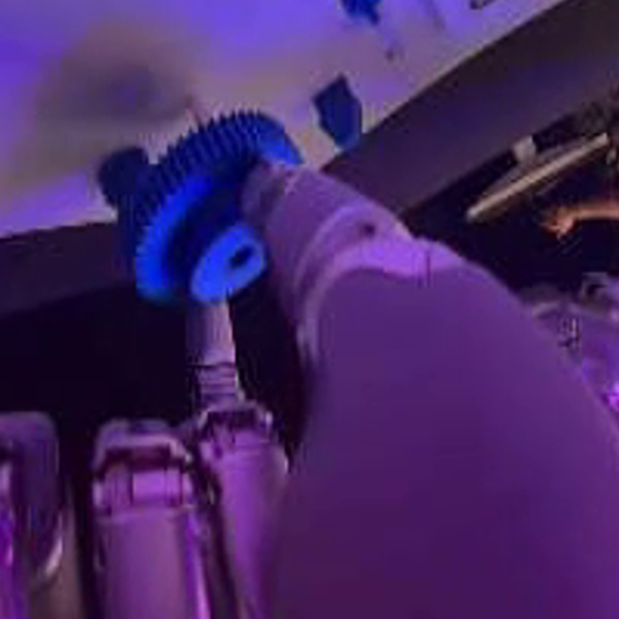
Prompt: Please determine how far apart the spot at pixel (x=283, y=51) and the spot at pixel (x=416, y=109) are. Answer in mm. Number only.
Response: 150

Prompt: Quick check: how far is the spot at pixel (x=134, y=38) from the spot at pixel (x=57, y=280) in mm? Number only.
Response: 175

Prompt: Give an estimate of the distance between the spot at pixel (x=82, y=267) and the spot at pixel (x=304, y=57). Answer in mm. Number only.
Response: 173

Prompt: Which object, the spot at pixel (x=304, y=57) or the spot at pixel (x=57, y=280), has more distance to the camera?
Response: spot at pixel (x=57, y=280)

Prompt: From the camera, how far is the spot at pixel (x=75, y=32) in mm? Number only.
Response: 93

